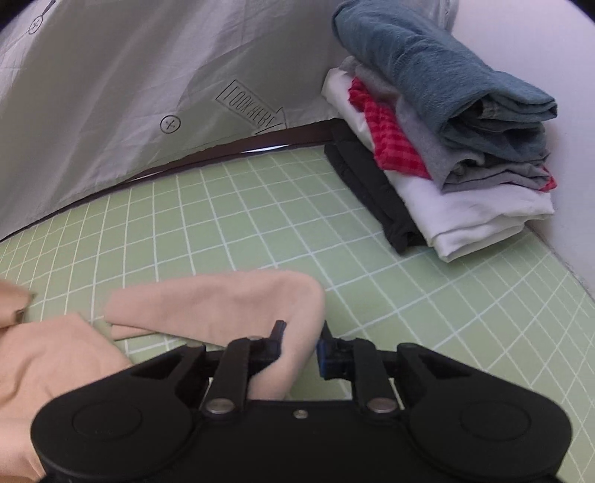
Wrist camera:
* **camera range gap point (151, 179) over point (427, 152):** 144 millimeters
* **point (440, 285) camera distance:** 252 millimeters
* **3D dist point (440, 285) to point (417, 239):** 56 millimeters
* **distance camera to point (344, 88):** 337 millimeters
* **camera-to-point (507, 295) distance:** 244 millimeters
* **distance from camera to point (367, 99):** 286 millimeters
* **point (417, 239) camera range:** 276 millimeters
